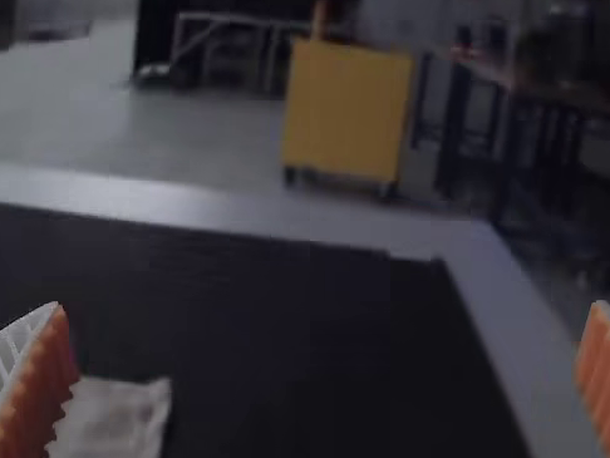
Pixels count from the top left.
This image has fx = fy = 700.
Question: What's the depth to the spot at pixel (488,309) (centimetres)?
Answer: 81.5

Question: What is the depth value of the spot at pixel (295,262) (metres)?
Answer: 0.879

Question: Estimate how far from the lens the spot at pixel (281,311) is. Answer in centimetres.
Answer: 73.3

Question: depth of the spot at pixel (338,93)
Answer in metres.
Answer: 3.938

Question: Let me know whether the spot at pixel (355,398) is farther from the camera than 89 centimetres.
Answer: nope

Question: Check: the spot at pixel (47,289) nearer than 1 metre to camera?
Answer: yep

